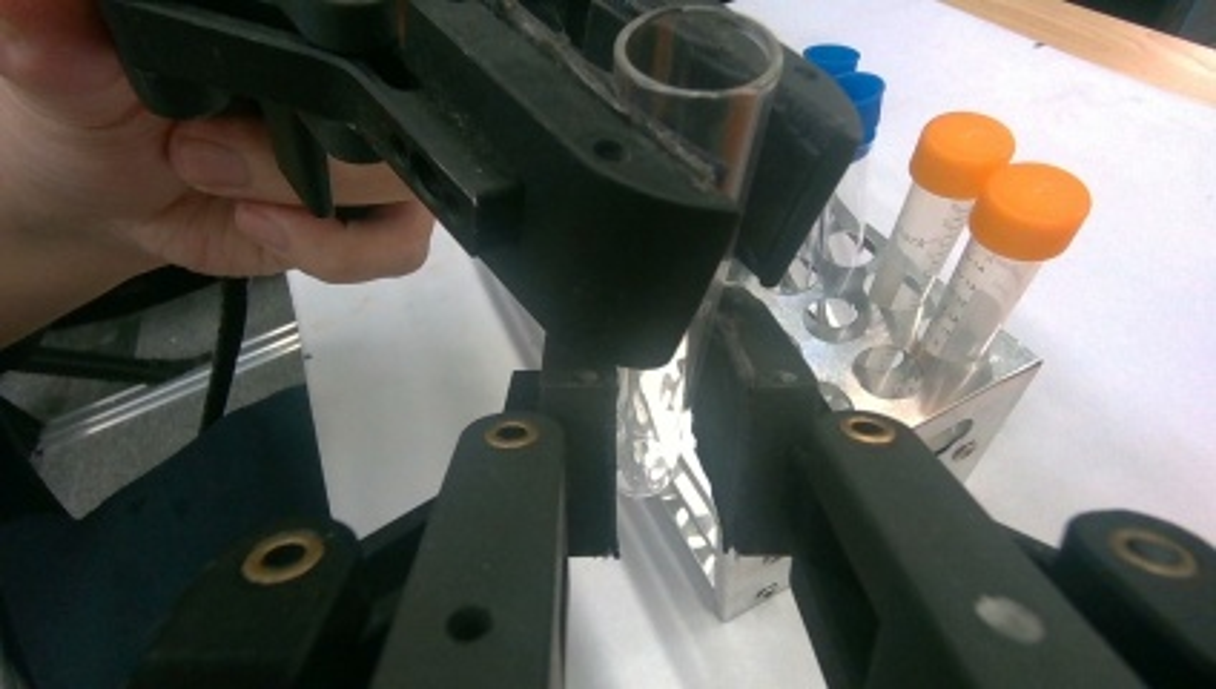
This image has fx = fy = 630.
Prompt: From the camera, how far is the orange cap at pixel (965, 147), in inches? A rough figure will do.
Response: Roughly 6 in.

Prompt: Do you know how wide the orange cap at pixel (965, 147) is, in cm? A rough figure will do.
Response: Just about 2 cm.

